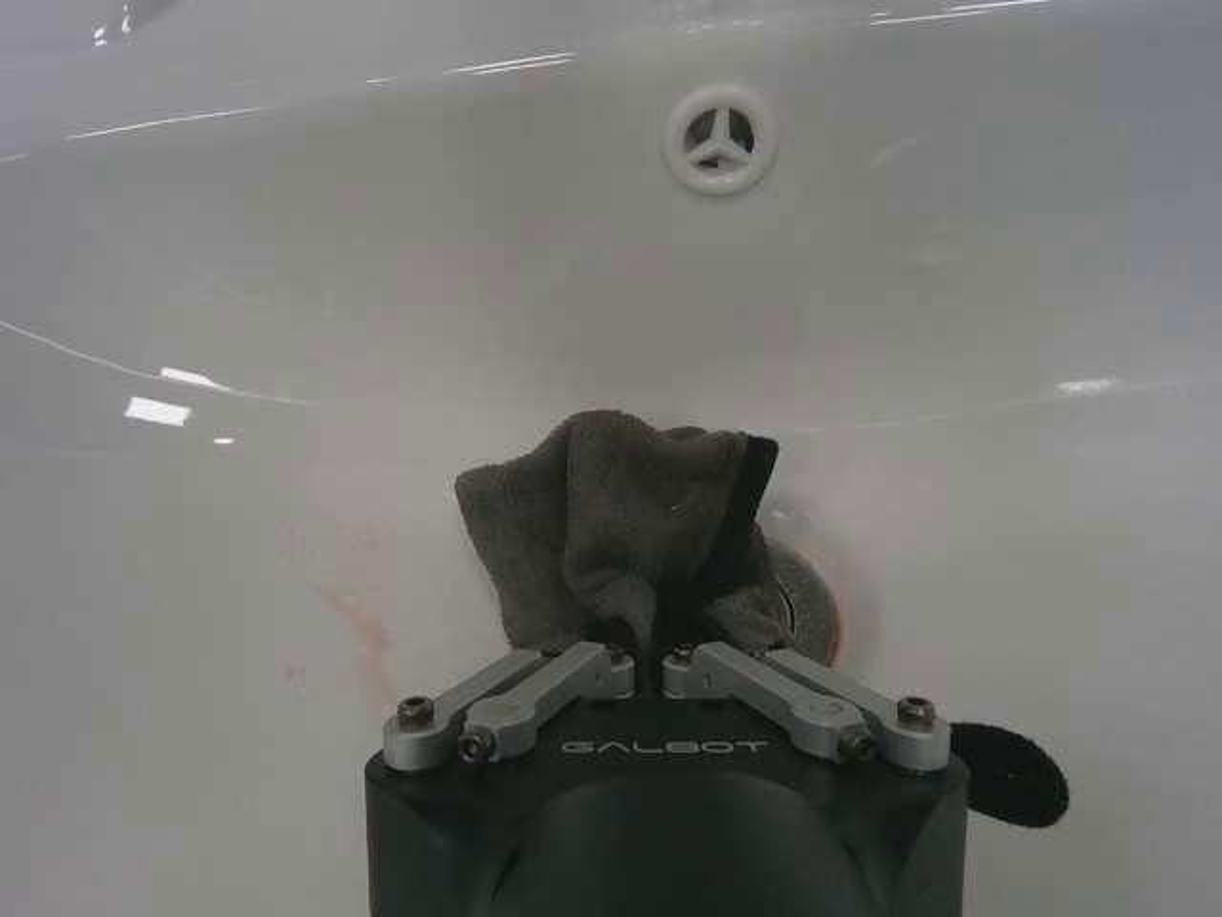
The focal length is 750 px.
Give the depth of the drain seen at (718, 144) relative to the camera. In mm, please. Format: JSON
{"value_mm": 191}

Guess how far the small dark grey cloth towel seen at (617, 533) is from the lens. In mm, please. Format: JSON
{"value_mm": 188}

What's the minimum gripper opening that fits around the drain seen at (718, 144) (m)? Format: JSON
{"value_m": 0.028}

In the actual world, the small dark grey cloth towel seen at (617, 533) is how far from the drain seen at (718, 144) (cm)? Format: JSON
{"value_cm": 10.3}

